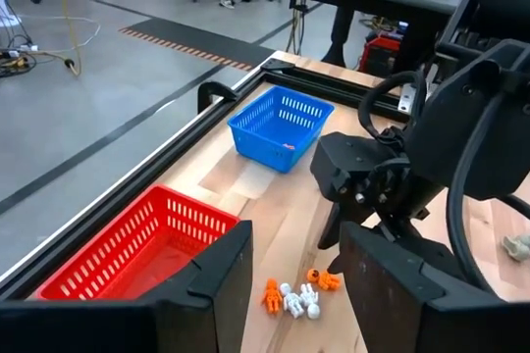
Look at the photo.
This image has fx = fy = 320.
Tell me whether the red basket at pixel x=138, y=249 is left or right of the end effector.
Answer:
left
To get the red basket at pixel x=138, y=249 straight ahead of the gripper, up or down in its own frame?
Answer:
down
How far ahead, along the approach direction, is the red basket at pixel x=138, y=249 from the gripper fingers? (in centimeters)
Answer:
20.3 cm
